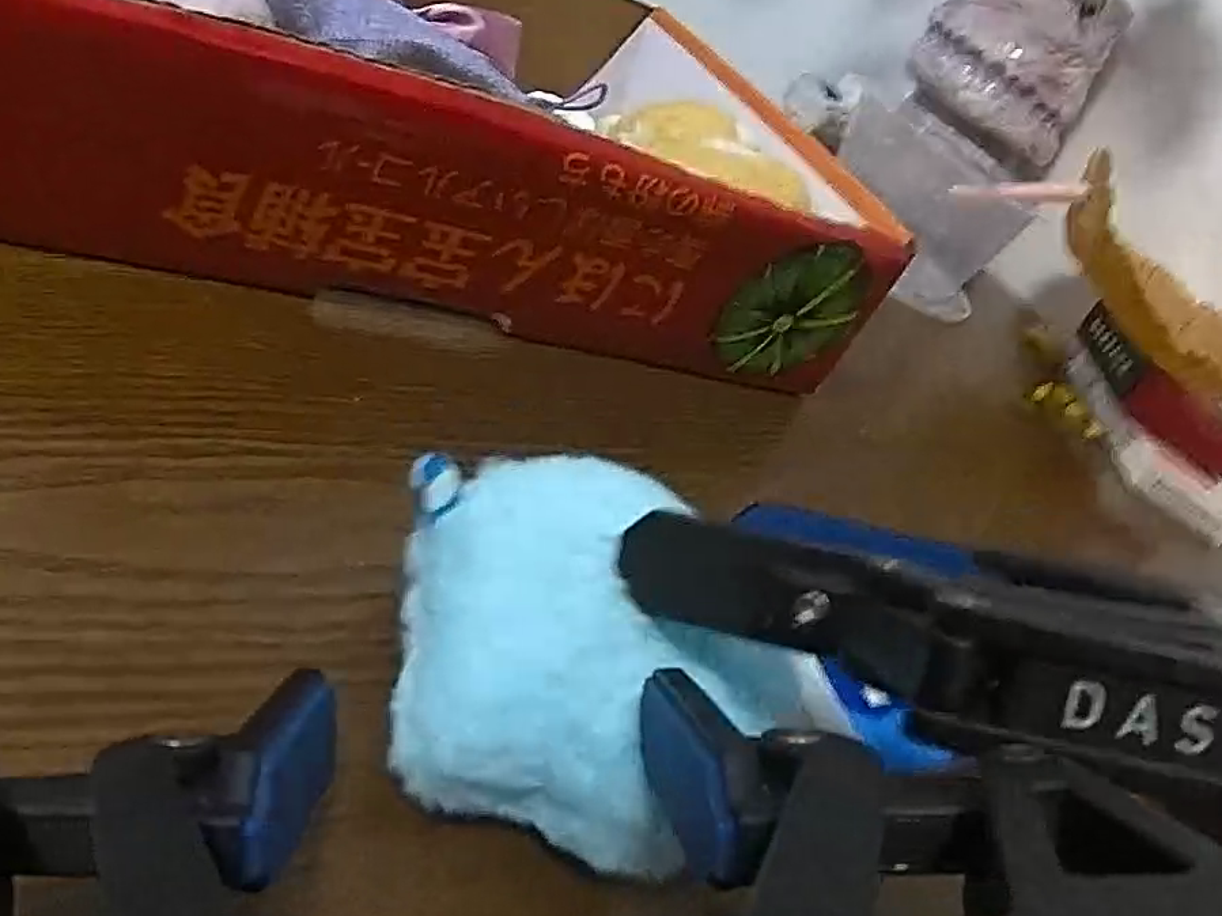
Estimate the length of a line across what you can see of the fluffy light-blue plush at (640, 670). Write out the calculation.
True span ~ 6.9 cm
Edge pixels: (405, 649), (796, 684)
Span in the image = sqrt((796 - 405)**2 + (684 - 649)**2) = 393 px
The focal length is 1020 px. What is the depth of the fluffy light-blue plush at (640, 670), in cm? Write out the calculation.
Distance = focal length * true span / span in the image = 1020 * 6.9 / 393 = 17.9 cm
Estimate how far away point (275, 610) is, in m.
0.187
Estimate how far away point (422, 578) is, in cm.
18.1
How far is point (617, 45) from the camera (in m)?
0.486
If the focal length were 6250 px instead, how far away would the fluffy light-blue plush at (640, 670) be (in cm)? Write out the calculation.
Distance = focal length * true span / span in the image = 6250 * 6.9 / 393 = 109.7 cm
